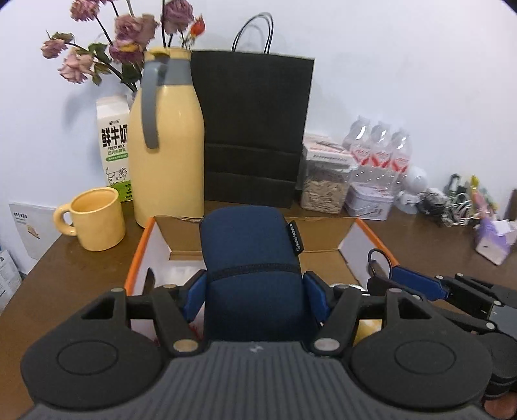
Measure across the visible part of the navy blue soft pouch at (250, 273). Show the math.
True size ≈ 5.5 cm
Endpoints: (206, 274), (300, 272)
Apparent size = sqrt((300 - 206)^2 + (274 - 272)^2) = 94 px
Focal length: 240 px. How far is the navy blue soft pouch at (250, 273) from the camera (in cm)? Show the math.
Depth = focal length * true size / apparent size = 240 * 5.5 / 94 = 14.0 cm
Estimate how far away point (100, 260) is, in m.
0.325
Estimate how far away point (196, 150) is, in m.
0.380
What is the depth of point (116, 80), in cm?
48.6
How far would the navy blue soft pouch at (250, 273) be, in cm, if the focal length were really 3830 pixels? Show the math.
Depth = focal length * true size / apparent size = 3830 * 5.5 / 94 = 224.1 cm
